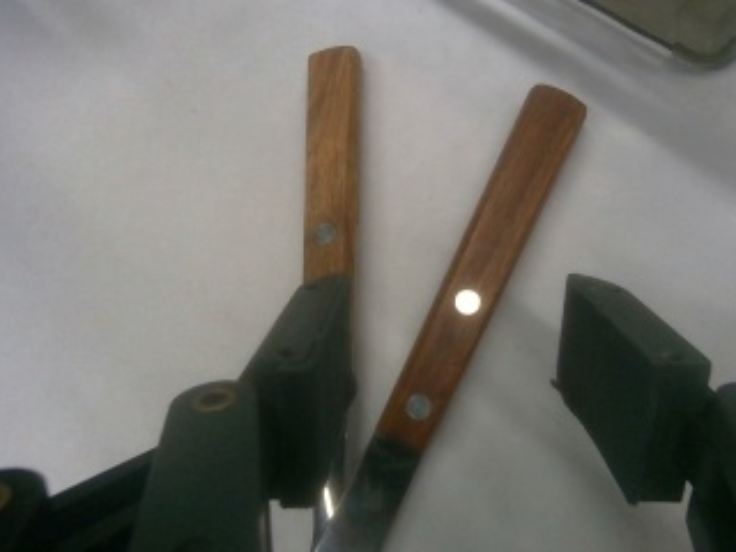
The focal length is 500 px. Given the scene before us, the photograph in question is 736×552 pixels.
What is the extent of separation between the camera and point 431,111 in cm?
14.8

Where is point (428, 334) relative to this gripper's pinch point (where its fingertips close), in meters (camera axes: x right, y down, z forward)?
(-0.004, 0.008, 0.010)

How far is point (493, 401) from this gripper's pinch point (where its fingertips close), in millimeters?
31

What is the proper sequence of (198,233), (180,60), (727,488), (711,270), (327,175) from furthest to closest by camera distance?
1. (180,60)
2. (198,233)
3. (327,175)
4. (711,270)
5. (727,488)

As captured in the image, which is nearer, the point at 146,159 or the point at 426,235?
the point at 426,235

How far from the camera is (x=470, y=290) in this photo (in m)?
0.121

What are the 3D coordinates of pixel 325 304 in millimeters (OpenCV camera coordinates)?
(-7, 5, 89)

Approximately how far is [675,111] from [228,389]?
0.427 ft

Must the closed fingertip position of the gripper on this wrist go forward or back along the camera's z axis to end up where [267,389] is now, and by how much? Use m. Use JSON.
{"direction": "back", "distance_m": 0.040}

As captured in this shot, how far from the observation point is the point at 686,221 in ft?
0.391

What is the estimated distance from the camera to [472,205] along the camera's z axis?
0.137 m

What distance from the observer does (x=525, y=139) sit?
12.6 centimetres

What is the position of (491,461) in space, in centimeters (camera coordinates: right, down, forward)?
(3.0, 4.5, 12.0)

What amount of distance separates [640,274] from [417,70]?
0.292ft

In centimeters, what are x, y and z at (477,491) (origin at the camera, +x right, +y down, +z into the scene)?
(2.7, 5.2, 11.9)

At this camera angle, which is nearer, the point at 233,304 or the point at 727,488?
the point at 727,488

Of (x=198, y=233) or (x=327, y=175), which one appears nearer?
(x=327, y=175)

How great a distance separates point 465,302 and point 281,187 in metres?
0.071

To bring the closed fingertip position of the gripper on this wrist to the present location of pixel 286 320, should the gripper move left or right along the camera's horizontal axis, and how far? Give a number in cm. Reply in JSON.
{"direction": "left", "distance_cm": 3.2}

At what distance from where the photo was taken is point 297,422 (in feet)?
0.238

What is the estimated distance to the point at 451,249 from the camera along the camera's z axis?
0.136 m

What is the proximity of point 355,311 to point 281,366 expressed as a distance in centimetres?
6.7

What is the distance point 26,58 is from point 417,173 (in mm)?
170

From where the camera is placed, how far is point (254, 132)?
16.6cm

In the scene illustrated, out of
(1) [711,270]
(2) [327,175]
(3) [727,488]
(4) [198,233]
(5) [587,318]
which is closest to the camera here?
(3) [727,488]

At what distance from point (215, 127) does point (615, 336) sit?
14.4cm

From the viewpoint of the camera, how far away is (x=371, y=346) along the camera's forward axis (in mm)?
136
